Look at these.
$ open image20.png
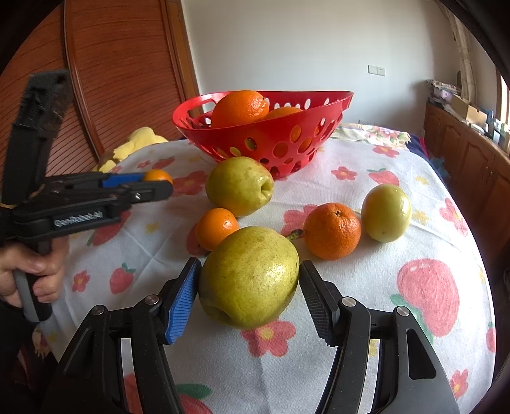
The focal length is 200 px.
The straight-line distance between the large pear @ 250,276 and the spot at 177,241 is 12.0 centimeters.
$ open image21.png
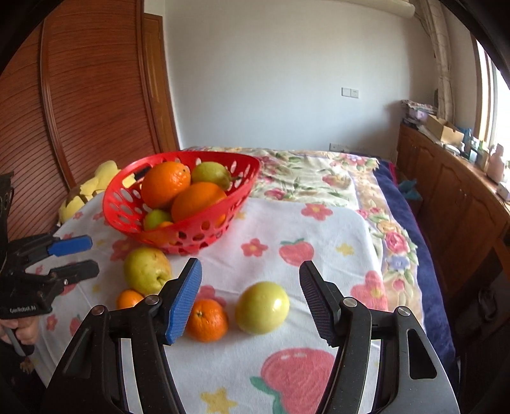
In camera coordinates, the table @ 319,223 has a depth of 30.1 centimeters.
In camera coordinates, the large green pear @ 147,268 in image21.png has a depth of 17.8 centimeters.
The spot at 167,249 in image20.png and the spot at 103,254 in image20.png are 9.5 centimeters apart.
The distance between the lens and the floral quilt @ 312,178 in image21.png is 98.2 centimeters.
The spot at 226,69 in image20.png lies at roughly 172.0 centimeters from the camera.
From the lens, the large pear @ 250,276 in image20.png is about 8.8 centimeters away.
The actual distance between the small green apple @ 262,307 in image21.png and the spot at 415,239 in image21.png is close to 75.7 centimeters.
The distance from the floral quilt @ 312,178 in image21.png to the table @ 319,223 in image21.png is 73.1 centimeters.
